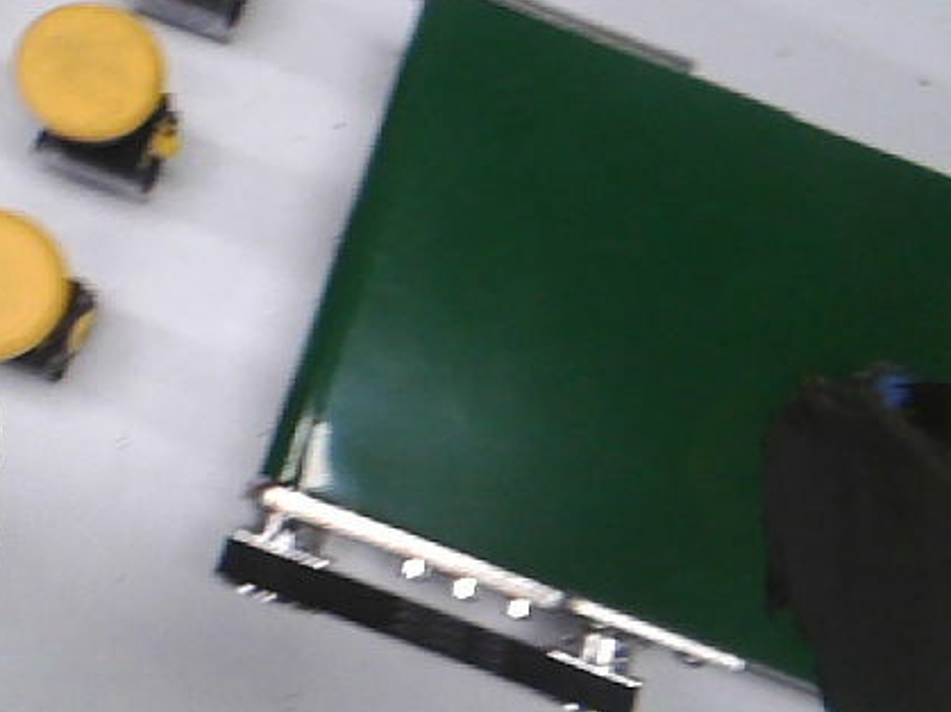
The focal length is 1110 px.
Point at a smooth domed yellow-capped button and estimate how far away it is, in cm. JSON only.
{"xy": [87, 62], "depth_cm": 28.6}
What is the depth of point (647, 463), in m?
0.29
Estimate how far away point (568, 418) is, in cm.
28.8
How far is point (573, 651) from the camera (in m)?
0.30
